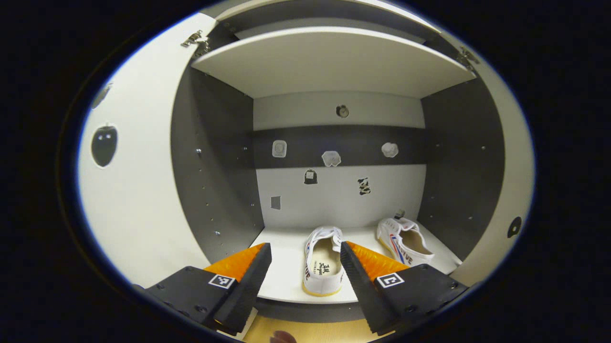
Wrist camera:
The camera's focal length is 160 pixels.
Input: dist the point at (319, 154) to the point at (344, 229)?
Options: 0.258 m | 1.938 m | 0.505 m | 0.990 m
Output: 0.258 m
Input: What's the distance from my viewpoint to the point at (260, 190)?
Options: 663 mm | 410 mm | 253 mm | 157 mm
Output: 410 mm
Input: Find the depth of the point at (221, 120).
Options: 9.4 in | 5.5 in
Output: 9.4 in
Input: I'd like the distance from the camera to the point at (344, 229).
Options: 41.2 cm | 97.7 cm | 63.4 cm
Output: 41.2 cm
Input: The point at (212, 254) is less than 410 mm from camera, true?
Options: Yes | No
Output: Yes
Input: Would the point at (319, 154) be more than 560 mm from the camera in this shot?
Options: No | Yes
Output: No
